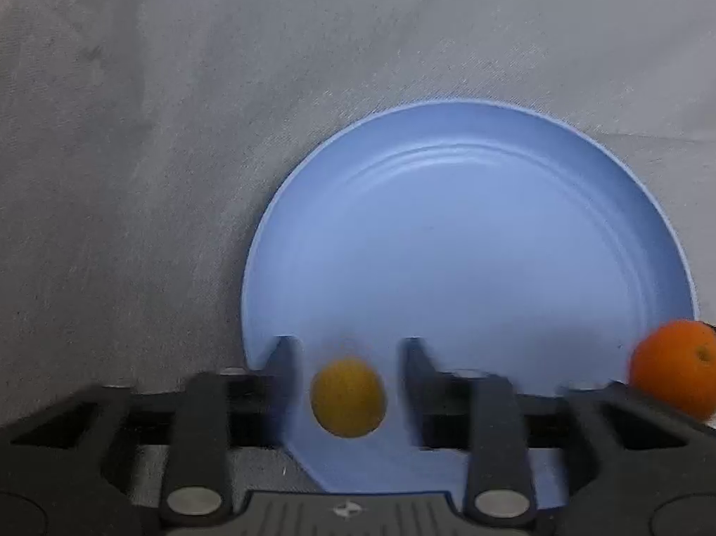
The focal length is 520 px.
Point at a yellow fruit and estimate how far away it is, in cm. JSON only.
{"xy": [349, 395], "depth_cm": 12.7}
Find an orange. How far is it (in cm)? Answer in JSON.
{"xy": [681, 363], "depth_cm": 13.2}
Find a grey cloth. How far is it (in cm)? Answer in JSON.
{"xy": [103, 75], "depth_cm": 22.0}
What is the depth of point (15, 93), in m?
0.167
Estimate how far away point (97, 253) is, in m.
0.212
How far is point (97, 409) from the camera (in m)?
0.082
